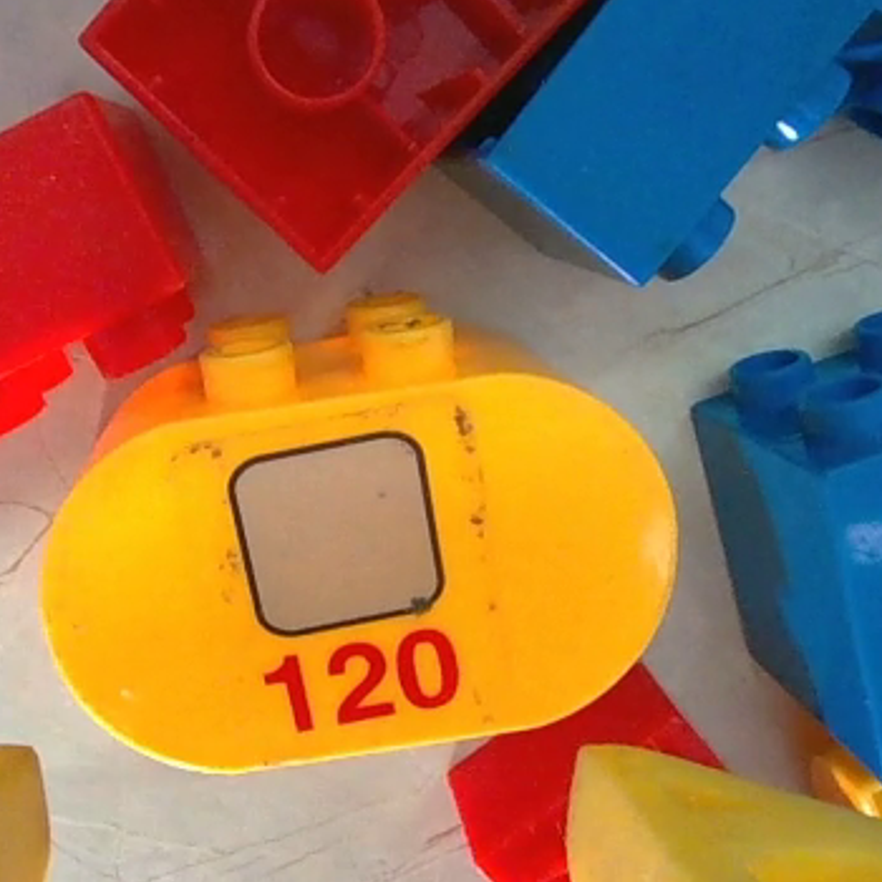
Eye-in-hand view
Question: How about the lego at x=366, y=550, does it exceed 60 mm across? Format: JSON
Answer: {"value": false}

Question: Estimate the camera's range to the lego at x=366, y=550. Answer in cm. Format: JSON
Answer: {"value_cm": 9.6}

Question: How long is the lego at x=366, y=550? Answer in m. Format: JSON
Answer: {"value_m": 0.061}

